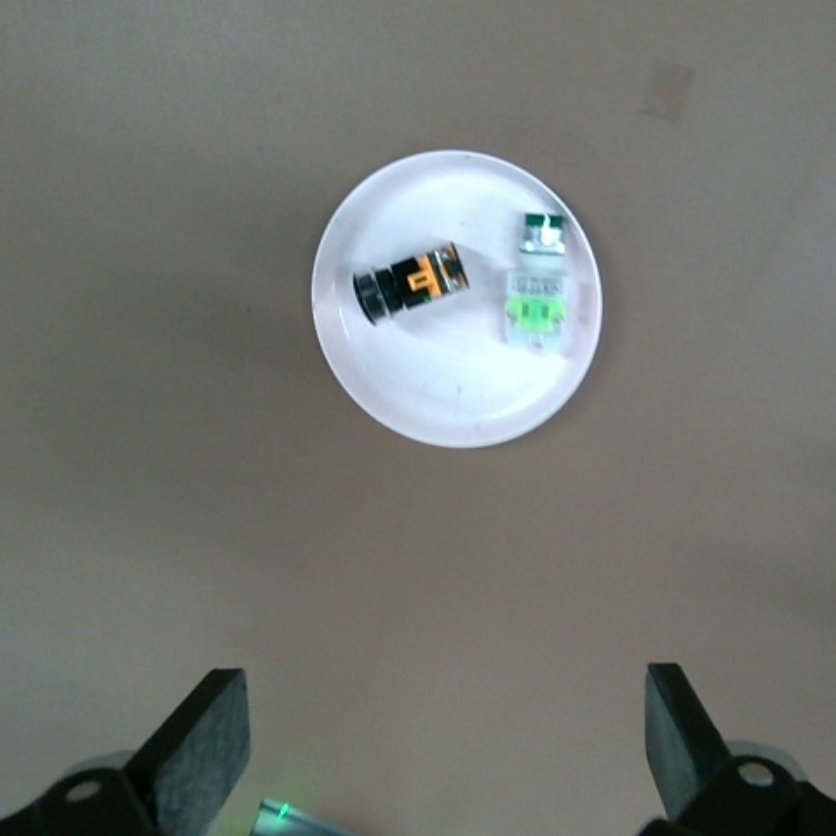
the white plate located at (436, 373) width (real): 18.4 cm
